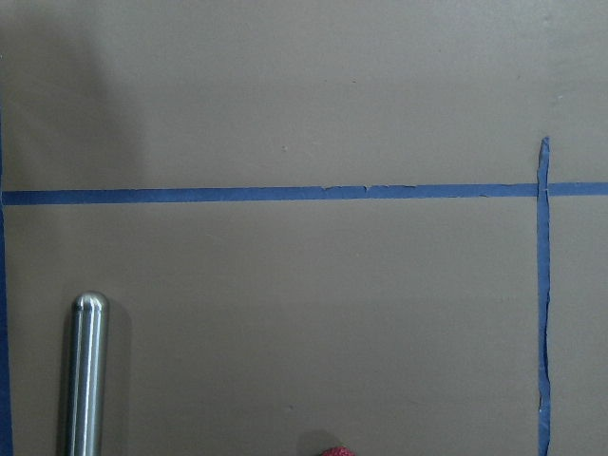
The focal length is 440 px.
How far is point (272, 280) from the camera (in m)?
0.325
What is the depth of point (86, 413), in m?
0.300
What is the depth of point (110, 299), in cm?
31.8
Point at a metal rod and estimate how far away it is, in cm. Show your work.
Pixel: (91, 308)
Edges: (70, 373), (104, 374)
Apparent span = sqrt((104 - 70)**2 + (374 - 373)**2) = 34 px
Actual span ~ 2.2 cm
Depth = focal length * actual span / apparent span = 440 * 2.2 / 34 = 28.5 cm
